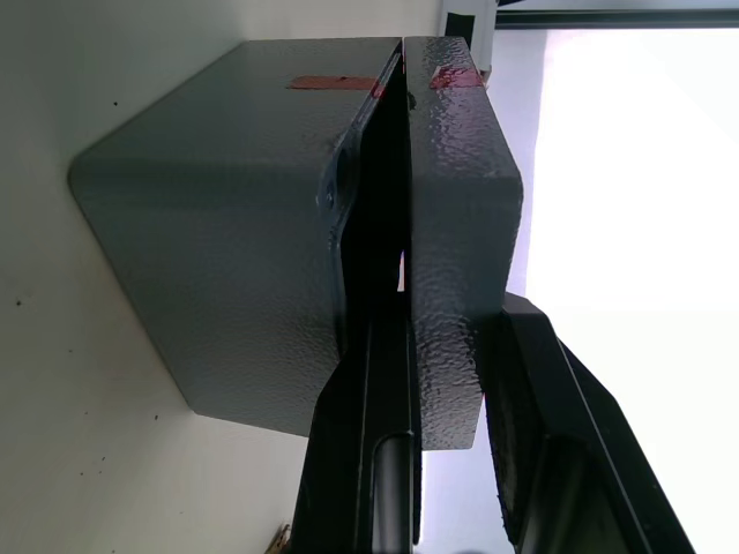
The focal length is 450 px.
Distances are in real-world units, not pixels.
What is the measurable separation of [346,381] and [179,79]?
0.260 ft

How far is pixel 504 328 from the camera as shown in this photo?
78mm

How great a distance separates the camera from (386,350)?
0.075m

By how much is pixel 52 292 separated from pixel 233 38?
0.084 metres

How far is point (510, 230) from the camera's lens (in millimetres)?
70

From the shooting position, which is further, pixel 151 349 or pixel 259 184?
pixel 151 349

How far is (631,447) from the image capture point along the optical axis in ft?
0.197

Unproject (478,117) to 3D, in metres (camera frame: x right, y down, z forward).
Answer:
(0.021, -0.030, 0.088)

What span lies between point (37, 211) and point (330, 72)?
67mm

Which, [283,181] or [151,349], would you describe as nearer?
[283,181]

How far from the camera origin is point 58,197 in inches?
2.93

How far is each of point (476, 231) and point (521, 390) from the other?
0.081ft

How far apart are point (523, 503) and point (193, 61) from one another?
0.115 meters

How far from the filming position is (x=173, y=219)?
73 mm

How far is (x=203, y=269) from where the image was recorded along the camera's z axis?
8.0 centimetres

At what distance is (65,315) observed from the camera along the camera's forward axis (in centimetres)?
8.0

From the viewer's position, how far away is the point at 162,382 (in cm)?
10.9

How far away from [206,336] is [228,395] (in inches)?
0.85

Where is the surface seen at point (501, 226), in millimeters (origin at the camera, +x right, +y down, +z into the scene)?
(20, -7, 69)

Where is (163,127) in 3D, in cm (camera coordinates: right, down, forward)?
(-3.7, -2.6, 8.2)

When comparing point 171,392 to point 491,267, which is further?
point 171,392
